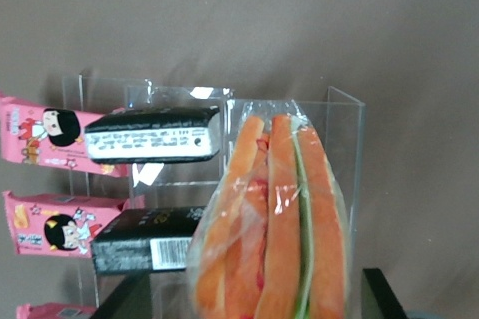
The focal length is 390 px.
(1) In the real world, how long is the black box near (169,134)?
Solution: 78 mm.
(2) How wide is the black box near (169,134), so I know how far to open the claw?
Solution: 33 mm.
